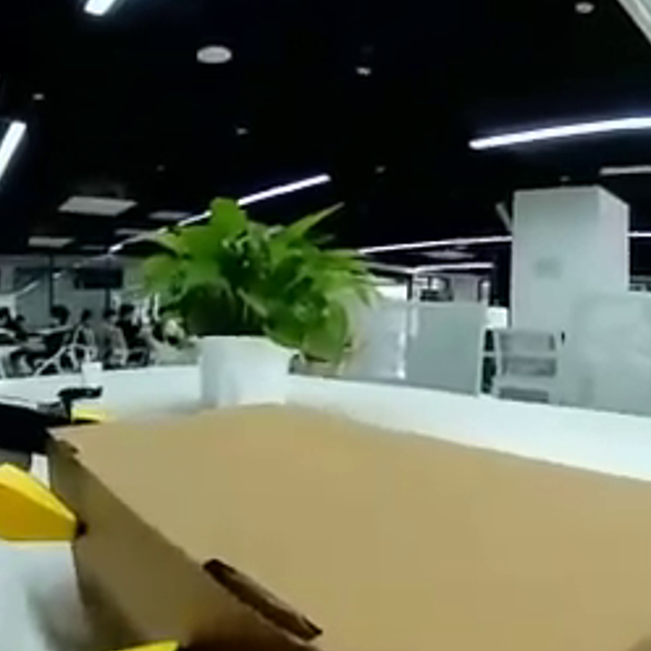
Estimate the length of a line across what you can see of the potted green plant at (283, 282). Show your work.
Actual size ≈ 26.8 cm
Edges: (188, 332), (346, 249)
Size in pixels = √((346 - 188)² + (332 - 249)²) = 178 px
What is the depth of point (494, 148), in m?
4.384
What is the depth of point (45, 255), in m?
5.113
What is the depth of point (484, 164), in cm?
476.9
